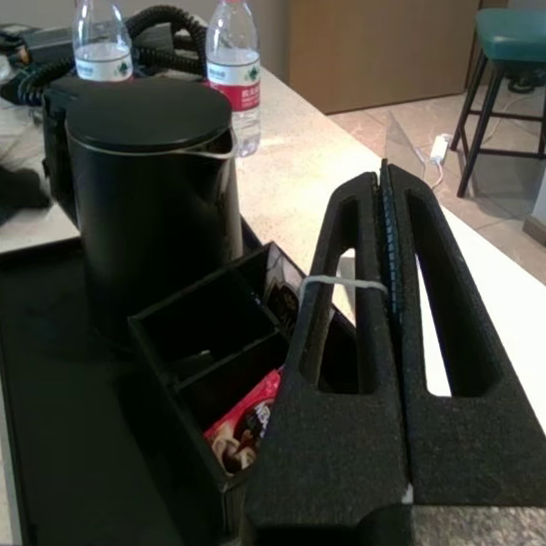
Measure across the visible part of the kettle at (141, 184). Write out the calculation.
Physical span ≈ 17.2 cm
Endpoints: (135, 80), (149, 305)
Span in pixels = √((149 - 135)² + (305 - 80)²) = 225 px
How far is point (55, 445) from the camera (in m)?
0.435
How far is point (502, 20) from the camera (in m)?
2.218
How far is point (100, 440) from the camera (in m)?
0.441
